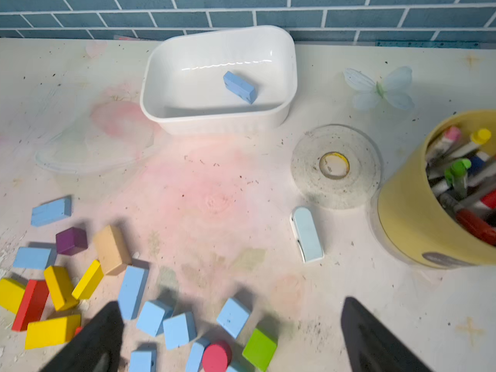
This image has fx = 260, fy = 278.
If a caption for this image read 'the single blue block @ <239, 87> is on the left, the yellow cup is on the right', would the caption contain an error?
[1] yes [2] no
2
Starting at the pale oblong gadget and applying the offset to the red round pc twice, on which side of the red round pc do you land, right or left?
[1] left [2] right
1
For someone standing across from the camera and looking straight back at it, is the red round pc to the right or left of the yellow cup?
[1] left [2] right
2
Is it true that the green cube @ <259, 350> is closer to the camera than the single blue block @ <239, 87>?
[1] no [2] yes
2
Sorting items by how far they are from the camera, closest first, does the single blue block @ <239, 87> come after the yellow cup?
[1] yes [2] no
1
Are both of these false from the camera's view: 'the pale oblong gadget is left of the gripper' and 'the gripper is right of the pale oblong gadget'?
[1] yes [2] no
1
